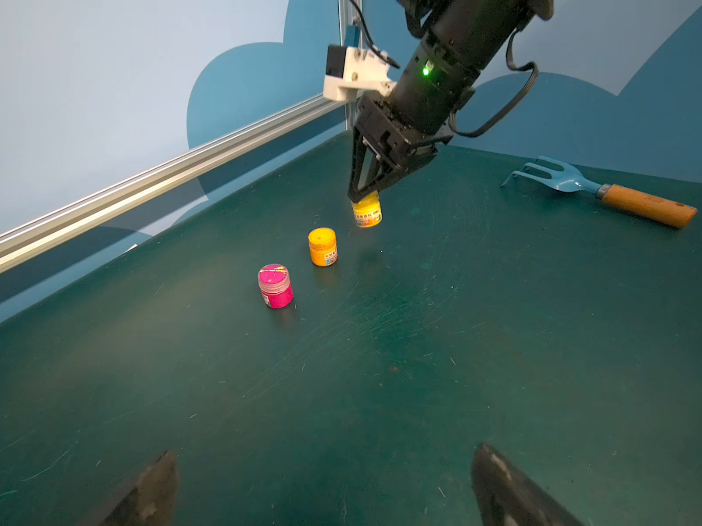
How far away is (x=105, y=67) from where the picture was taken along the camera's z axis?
1.180 ft

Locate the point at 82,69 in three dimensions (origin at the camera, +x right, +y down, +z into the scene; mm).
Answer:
(-326, -220, 343)

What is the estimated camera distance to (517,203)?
17.15 inches

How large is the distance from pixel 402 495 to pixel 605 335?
222mm

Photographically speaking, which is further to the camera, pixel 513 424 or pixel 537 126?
pixel 537 126

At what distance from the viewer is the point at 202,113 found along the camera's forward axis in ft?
1.53

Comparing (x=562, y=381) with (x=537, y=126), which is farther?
(x=537, y=126)

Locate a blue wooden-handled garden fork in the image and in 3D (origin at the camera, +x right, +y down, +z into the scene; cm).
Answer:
(598, 190), at (31.1, -8.4, 41.7)

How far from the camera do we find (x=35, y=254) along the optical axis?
0.32 m

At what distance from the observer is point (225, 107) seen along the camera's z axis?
1.614 feet

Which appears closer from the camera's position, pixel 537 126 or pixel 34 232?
pixel 34 232

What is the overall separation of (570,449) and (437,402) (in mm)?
88

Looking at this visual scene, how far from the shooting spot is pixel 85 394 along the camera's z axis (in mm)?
241

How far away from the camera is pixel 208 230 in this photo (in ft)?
1.40

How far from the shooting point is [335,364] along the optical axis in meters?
0.26

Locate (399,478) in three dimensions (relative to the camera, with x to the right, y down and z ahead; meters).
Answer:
(0.032, 0.138, 0.196)

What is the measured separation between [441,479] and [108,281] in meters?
0.43

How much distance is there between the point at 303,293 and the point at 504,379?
20.1cm
